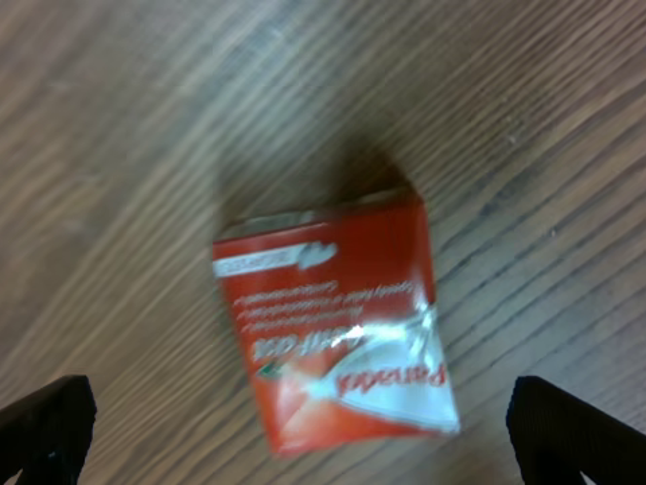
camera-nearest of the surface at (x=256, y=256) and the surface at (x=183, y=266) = the surface at (x=256, y=256)
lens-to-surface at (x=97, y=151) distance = 160 mm
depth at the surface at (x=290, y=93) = 152 mm
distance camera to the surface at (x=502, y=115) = 153 mm
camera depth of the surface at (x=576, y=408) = 77 mm
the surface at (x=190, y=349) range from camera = 187 mm
